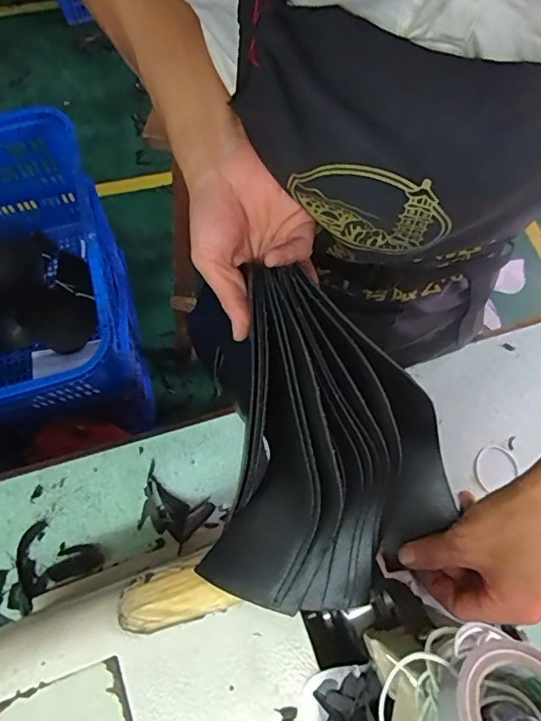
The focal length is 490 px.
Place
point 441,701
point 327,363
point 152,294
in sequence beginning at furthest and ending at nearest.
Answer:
point 152,294, point 327,363, point 441,701

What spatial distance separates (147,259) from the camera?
141.9 centimetres

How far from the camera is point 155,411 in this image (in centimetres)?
131.5

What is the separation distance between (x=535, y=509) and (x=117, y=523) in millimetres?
391

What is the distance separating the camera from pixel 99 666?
34.4 cm

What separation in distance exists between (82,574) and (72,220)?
40.50 inches

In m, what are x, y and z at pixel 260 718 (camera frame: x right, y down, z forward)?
(-0.007, 0.244, 0.337)

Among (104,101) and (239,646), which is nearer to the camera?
(239,646)

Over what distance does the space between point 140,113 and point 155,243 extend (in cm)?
48.9

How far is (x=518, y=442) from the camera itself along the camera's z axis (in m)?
0.54

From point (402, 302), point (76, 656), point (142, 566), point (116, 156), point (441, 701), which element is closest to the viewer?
point (441, 701)

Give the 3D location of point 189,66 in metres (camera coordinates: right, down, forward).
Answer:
(-0.054, -0.198, 0.333)

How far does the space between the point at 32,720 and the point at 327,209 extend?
396 mm

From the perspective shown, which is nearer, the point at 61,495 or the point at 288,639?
the point at 288,639

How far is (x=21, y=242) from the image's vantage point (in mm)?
1284

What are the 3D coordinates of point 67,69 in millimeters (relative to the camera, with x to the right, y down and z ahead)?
(-661, -947, 1609)

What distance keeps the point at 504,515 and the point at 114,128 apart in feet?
5.34

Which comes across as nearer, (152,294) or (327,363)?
(327,363)

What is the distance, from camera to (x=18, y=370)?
1142 mm

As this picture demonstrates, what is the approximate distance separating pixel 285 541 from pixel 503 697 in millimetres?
182

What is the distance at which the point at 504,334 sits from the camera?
0.58 m

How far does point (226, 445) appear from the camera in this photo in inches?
21.22

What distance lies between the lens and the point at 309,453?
0.31 metres
